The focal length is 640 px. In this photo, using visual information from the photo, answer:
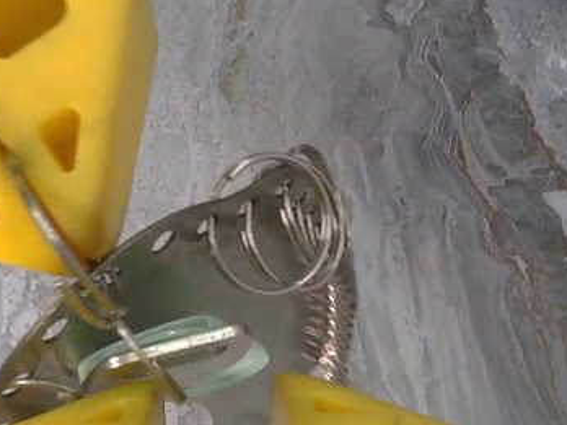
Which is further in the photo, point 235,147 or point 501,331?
point 235,147

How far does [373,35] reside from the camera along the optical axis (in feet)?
1.11

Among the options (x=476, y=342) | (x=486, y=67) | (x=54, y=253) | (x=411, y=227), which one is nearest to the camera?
(x=54, y=253)

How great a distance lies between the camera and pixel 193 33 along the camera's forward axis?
0.33 metres

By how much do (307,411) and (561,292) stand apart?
22.9 centimetres

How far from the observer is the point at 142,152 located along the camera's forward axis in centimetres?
30.0

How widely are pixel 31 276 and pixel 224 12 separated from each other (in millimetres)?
173

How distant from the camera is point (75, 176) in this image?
68 millimetres

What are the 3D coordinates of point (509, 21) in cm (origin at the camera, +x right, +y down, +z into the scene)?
(11.9, -10.2, 34.6)

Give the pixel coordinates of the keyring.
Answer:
(342, 238)

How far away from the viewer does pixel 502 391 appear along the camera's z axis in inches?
10.31

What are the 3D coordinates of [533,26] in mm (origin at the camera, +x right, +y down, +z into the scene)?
(131, -99, 345)

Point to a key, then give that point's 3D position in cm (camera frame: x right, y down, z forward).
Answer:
[69, 243], at (-2.4, 0.4, 7.0)

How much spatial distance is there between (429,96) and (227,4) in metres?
0.12

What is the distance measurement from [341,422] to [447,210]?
0.23 metres

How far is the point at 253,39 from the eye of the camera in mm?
333

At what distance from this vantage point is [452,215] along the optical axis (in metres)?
0.29

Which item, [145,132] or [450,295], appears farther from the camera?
[145,132]

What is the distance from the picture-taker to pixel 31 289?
0.880 feet
